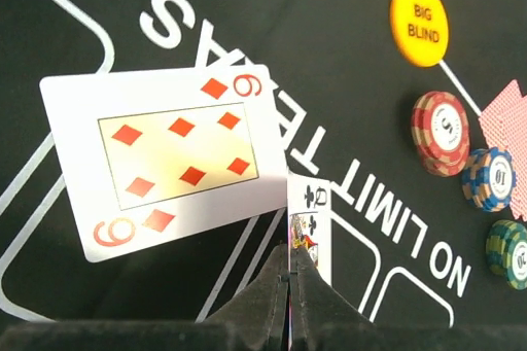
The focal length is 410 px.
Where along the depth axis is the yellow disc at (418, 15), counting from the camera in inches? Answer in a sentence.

The depth is 9 inches.

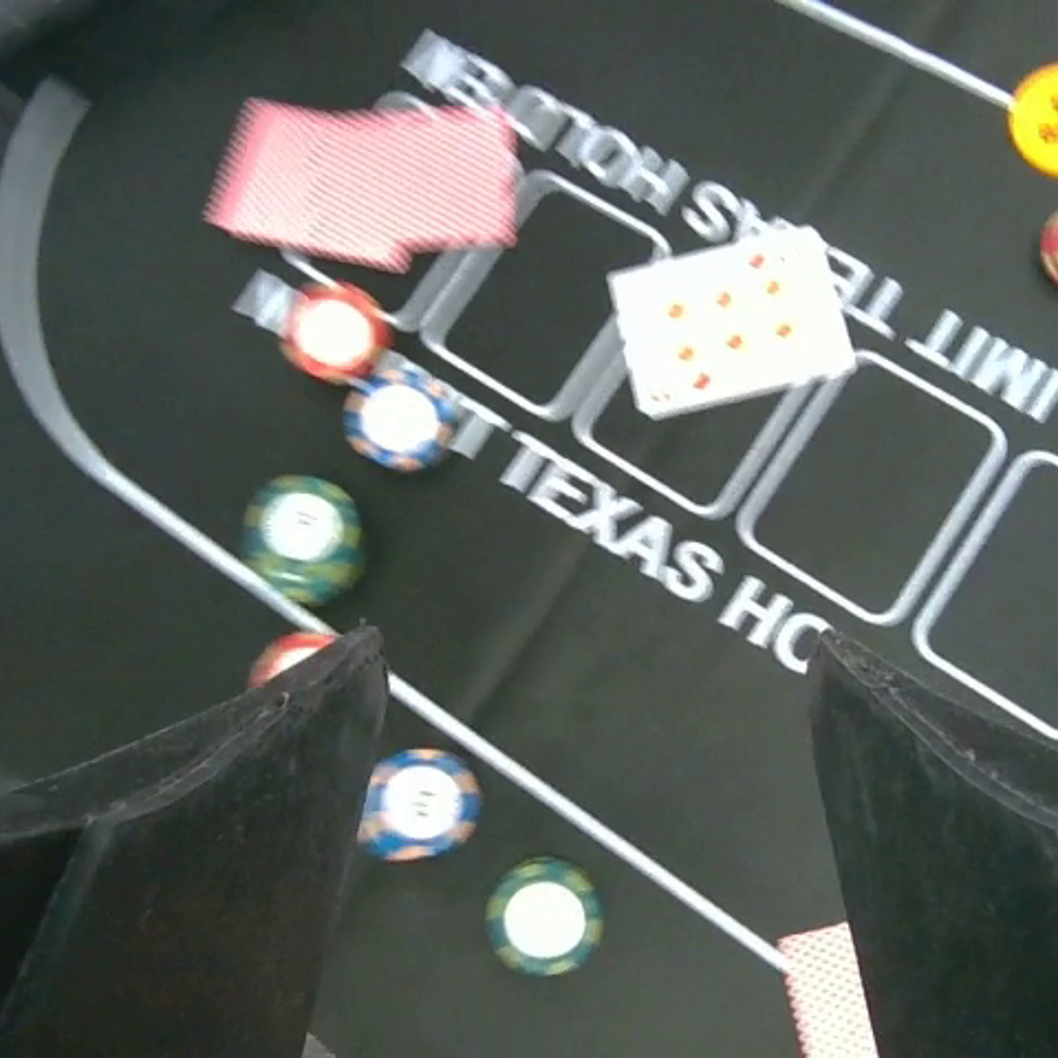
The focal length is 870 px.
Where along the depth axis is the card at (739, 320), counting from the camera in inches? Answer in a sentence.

The depth is 14 inches.

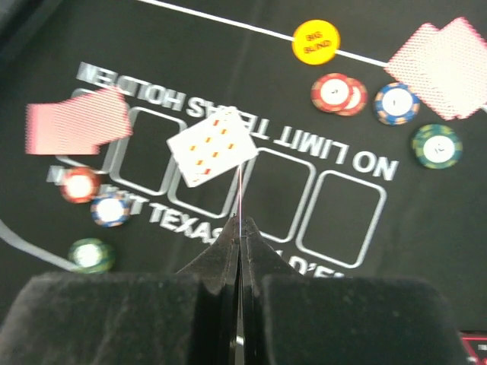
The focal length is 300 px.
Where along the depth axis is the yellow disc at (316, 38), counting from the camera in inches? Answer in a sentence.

The depth is 13 inches.

